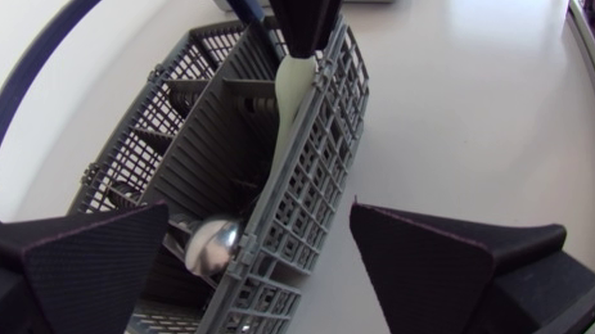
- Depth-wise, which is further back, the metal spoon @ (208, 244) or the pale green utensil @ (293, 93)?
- the pale green utensil
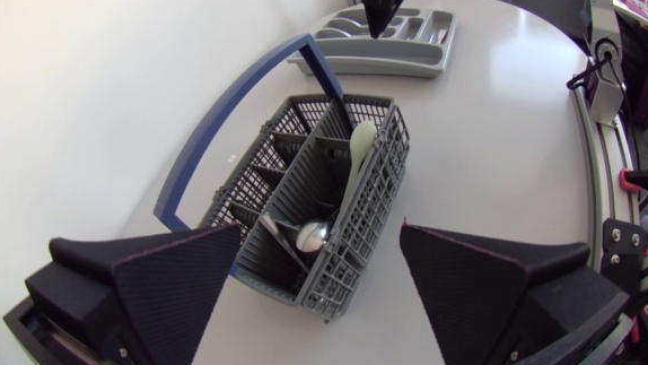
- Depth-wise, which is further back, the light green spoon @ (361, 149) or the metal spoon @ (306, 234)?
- the light green spoon
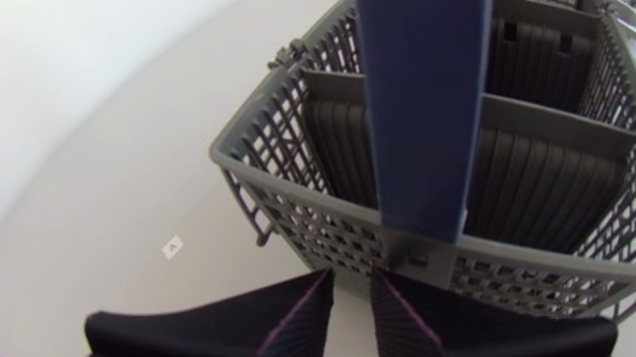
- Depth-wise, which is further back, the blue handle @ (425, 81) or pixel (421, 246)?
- pixel (421, 246)
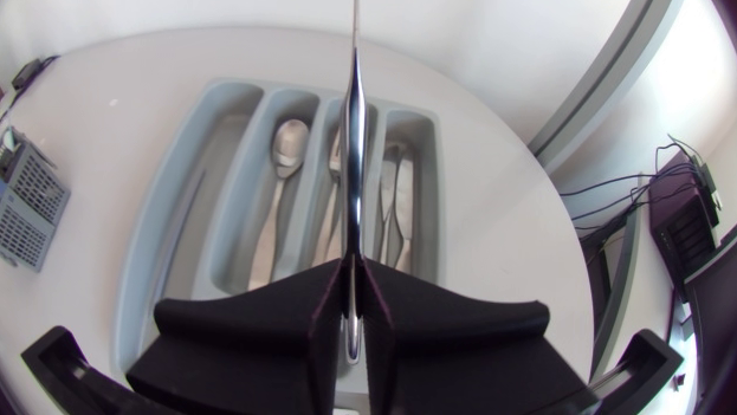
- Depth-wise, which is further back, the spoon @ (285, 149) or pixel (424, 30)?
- pixel (424, 30)
